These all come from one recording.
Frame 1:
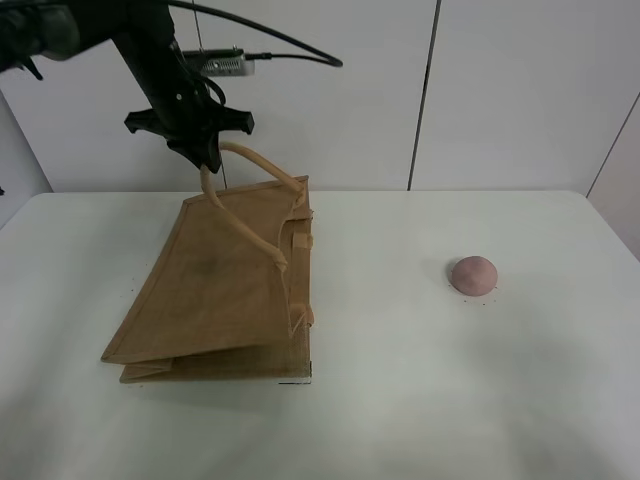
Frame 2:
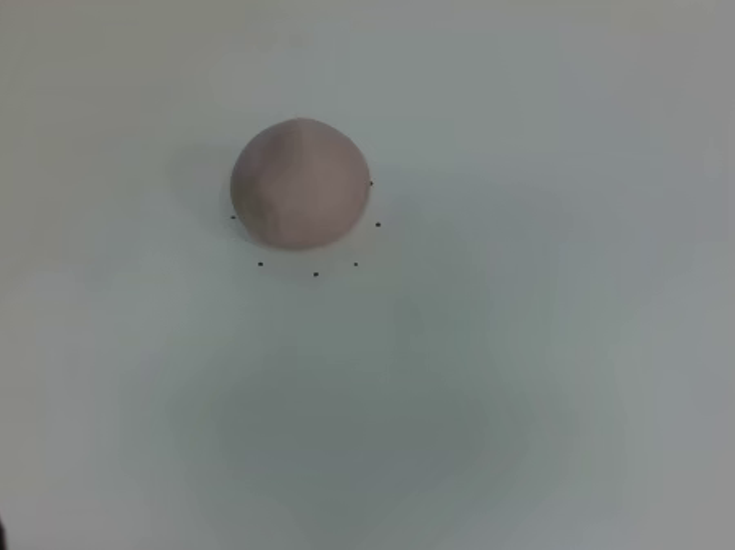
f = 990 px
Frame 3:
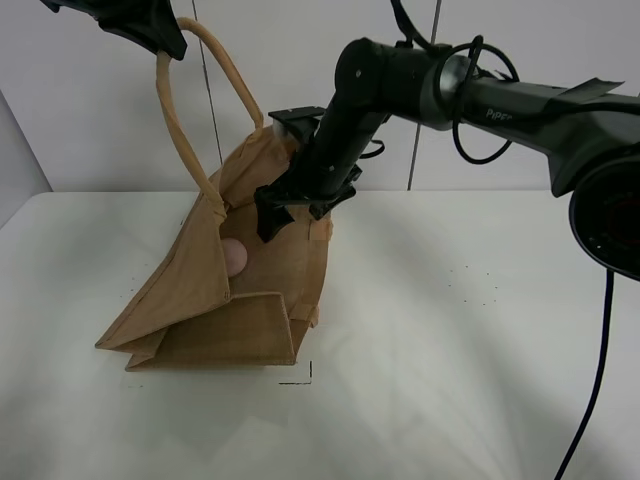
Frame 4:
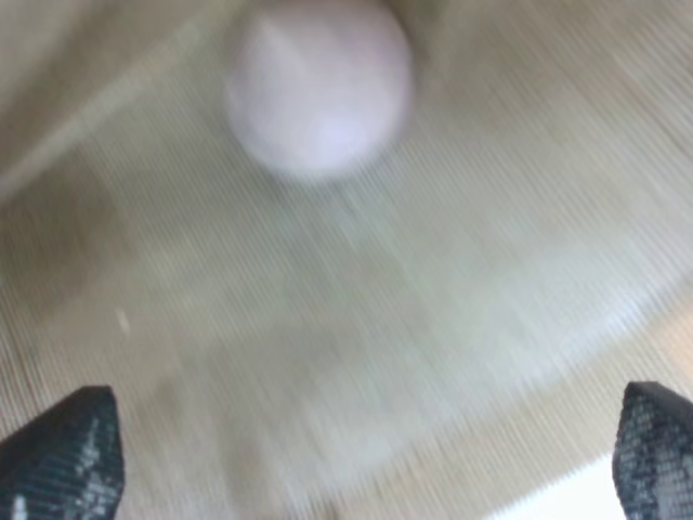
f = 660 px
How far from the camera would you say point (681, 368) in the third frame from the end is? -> 46.2 cm.
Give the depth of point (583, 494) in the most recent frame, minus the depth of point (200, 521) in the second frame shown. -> -16.3 cm.
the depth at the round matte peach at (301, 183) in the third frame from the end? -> 48.3 cm.
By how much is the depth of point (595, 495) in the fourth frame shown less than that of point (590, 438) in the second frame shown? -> 19.7 cm.
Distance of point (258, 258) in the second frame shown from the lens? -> 50.1 cm.
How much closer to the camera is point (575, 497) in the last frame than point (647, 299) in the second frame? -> 25.0 cm.
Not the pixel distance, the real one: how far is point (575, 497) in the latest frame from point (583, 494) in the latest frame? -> 0.3 cm.
